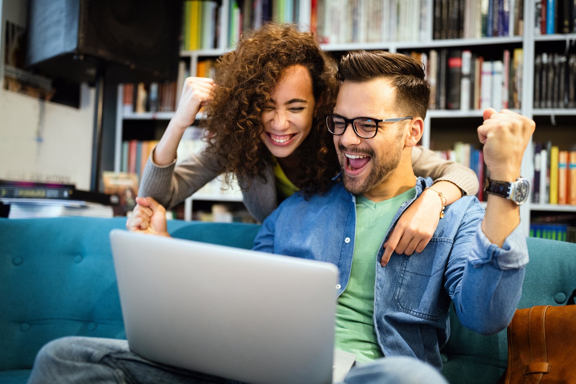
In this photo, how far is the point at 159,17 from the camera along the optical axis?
92.6 inches

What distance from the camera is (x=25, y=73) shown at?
223cm

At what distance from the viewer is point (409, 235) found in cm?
107

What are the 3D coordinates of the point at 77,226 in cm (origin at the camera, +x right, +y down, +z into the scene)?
(-72, 12, 153)

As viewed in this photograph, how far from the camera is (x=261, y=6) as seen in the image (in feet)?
8.54

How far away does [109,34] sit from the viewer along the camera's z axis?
210 centimetres

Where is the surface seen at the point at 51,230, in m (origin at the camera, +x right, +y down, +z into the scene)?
(-0.79, 0.13, 1.50)

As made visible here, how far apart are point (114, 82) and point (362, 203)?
173cm

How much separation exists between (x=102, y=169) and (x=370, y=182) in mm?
2111

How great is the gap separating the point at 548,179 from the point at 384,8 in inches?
48.1

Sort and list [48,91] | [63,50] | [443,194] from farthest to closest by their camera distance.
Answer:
[48,91], [63,50], [443,194]

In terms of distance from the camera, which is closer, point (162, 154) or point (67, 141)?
point (162, 154)

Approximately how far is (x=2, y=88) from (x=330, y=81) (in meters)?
1.65

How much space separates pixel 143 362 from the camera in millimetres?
872

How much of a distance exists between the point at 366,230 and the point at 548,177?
1.49 meters

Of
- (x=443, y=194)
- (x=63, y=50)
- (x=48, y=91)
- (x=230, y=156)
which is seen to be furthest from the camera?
(x=48, y=91)

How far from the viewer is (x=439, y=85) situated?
2.36 meters

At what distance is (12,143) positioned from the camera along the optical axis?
86.0 inches

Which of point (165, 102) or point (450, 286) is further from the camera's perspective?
point (165, 102)

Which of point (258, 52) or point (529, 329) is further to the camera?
point (258, 52)

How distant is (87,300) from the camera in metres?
1.46

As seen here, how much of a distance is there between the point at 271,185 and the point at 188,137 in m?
1.31

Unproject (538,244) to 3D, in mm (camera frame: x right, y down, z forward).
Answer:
(697, 146, 1247)
